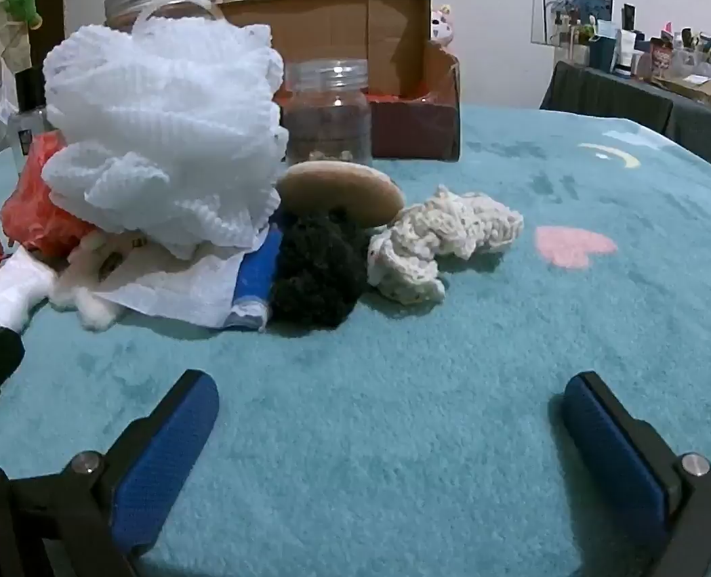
### Please compute the straight-line distance between point (299,185) and point (354,122). In centimeters, please. Just the number.
5.0

### Say the depth of point (354,122). In centimeters, please. Just the number.
18.1

### What's the length of the vector from point (453,480) to point (652,137), in centimeters? Just the number.
47.9

### please estimate depth for point (627,21)
In centimeters, please. Just the number.
94.0

### nearer the camera? point (299,185) or point (453,480)
point (453,480)

### How far into the scene is point (150,354), counting from the camera, in centimeters? Just the number.
12.8

### what is distance of point (652,137) to the camera
In centimeters, please. Just the number.
37.0

### I'd like to know the distance between point (627,21) and point (150,354). In centimeters, please. Just the number.
154.7

